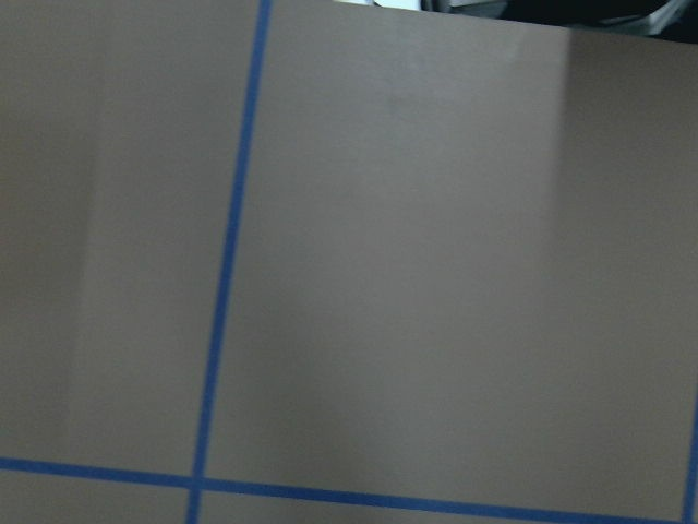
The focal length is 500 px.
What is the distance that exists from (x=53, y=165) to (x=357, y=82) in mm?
253

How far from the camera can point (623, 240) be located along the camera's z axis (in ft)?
1.361

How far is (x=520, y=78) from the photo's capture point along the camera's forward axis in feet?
1.362

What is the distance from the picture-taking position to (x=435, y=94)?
0.413 m

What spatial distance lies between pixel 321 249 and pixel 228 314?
3.59 inches

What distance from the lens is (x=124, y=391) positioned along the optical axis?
0.403 metres

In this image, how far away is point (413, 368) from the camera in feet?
1.341

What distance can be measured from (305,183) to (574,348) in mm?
257

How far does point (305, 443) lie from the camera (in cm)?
40.6

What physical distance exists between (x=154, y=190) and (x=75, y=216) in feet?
0.216

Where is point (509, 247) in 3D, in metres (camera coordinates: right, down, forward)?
(0.130, -0.011, 0.412)

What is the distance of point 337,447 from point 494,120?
11.60 inches

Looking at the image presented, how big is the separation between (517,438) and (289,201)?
0.267 m

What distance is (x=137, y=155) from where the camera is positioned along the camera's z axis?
0.406 metres

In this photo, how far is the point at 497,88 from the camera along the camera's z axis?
16.31 inches

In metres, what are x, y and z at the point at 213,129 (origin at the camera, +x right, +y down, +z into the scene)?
(-0.111, -0.106, 0.408)

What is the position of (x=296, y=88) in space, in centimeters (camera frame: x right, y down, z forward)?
(-4.4, -13.9, 41.0)

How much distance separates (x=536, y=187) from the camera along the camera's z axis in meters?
0.414
